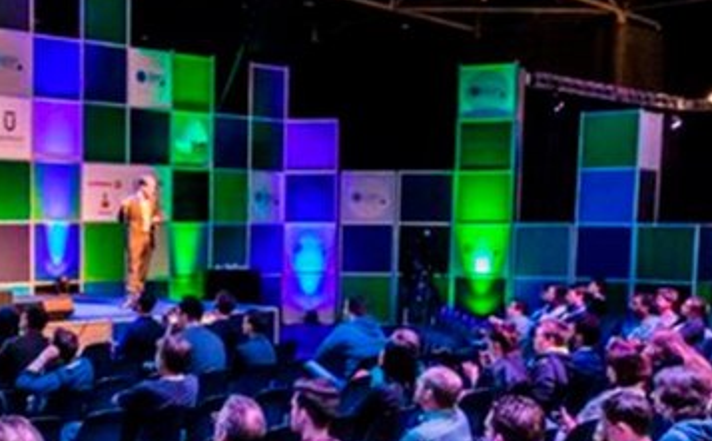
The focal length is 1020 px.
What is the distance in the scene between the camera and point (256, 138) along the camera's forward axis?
16039 millimetres

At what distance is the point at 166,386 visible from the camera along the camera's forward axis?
6048 mm

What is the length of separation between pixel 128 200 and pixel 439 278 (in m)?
6.07

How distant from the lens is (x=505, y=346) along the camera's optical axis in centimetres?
786

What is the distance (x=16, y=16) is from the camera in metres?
12.0

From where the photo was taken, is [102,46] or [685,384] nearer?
[685,384]

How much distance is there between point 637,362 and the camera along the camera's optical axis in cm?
595

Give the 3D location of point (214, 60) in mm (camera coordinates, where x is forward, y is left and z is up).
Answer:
(15255, 2120, 2377)

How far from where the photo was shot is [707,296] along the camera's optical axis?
1564 cm

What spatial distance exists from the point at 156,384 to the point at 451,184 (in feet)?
36.9

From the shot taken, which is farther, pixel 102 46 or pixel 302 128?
pixel 302 128

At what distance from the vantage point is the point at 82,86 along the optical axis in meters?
12.9

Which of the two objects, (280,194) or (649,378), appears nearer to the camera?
(649,378)

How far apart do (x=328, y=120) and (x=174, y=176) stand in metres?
3.26

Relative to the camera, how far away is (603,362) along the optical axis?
28.0 feet

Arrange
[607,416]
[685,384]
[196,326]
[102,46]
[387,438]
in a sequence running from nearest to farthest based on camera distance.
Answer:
[607,416]
[685,384]
[387,438]
[196,326]
[102,46]

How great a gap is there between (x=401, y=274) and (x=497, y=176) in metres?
2.16

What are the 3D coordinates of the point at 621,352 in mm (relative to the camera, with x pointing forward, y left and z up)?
(5953, -1437, -735)

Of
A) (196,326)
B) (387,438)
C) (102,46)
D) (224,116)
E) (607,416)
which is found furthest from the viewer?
(224,116)

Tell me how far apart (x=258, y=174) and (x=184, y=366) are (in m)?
9.92

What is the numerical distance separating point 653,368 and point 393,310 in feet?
33.1

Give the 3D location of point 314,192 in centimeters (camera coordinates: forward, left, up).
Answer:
(1690, 71, 45)

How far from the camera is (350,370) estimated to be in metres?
8.42
